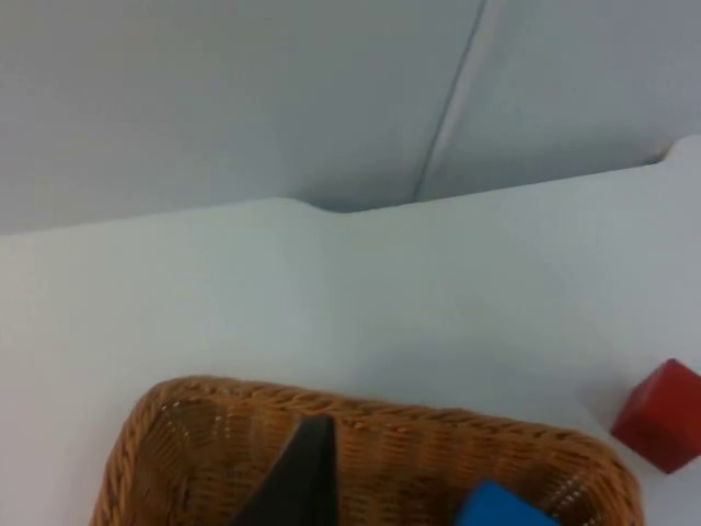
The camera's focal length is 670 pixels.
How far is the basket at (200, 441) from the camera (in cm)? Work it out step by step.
Physical size ~ 28.3 cm
Opposite edges: (112, 451), (612, 451)
Size in pixels = 612 - 112 = 500 px
Distance from the camera = focal length * physical size / size in pixels = 670 * 28.3 / 500 = 37.9 cm
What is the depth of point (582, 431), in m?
0.480
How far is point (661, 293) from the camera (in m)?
0.569
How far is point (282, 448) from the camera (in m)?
0.409
